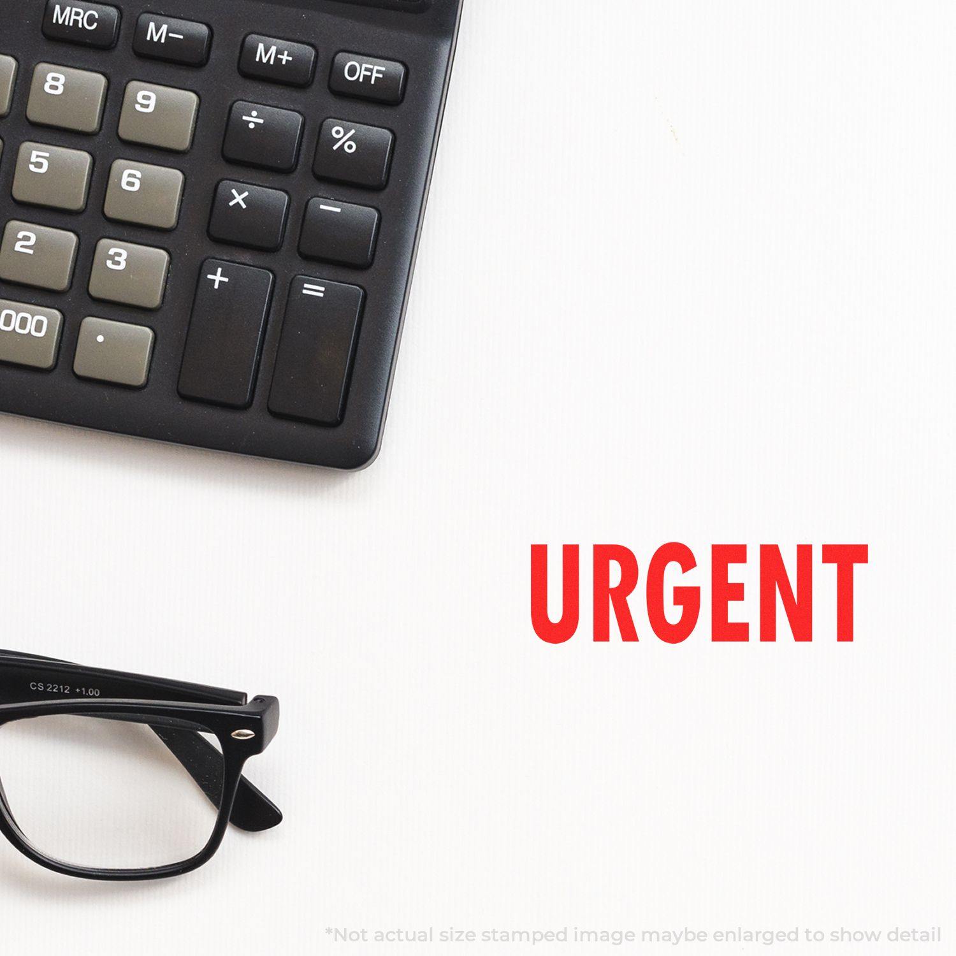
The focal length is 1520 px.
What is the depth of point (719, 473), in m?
0.34
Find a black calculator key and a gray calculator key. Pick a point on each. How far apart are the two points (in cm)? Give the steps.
Black calculator key: pixel (225, 334), depth ~ 32.2 cm
Gray calculator key: pixel (129, 273), depth ~ 32.2 cm
Difference across the image ~ 2.4 cm
Depth difference = 32.2 - 32.2 = 0.0 cm
Straight-line distance = sqrt(difference across the image**2 + depth difference**2) = sqrt(2.4**2 + 0.0**2) = 2.4 cm
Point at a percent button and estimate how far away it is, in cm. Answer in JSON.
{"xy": [354, 154], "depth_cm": 32.3}
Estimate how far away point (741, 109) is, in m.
0.34
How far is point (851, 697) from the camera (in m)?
0.34
